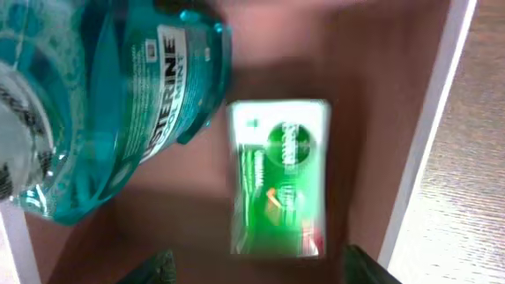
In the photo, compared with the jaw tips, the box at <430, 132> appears higher.
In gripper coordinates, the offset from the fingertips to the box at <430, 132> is 2.7 in right, 1.4 in up and 1.2 in forward.
